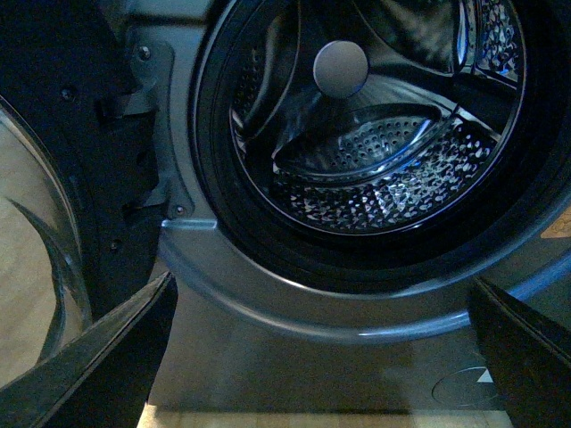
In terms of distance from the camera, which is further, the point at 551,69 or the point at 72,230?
the point at 551,69

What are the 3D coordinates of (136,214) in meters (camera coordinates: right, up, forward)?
(-0.133, 0.004, 0.320)

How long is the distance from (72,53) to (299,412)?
593 millimetres

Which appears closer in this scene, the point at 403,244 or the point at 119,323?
the point at 119,323

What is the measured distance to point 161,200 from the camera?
33.6 centimetres

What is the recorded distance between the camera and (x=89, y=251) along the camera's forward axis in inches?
10.55

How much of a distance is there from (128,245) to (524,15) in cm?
40.9

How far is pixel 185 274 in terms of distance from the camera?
40.4cm

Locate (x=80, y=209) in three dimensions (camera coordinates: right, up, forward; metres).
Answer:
(-0.145, 0.007, 0.252)

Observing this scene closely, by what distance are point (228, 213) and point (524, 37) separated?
1.093 feet

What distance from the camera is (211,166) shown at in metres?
0.340

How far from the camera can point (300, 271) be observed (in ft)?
1.399

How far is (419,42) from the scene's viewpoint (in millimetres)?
683

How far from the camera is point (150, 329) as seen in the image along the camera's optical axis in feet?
0.269

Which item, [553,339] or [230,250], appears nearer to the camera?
[553,339]

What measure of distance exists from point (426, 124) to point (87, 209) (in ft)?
2.038

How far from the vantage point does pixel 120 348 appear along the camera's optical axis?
0.071 m
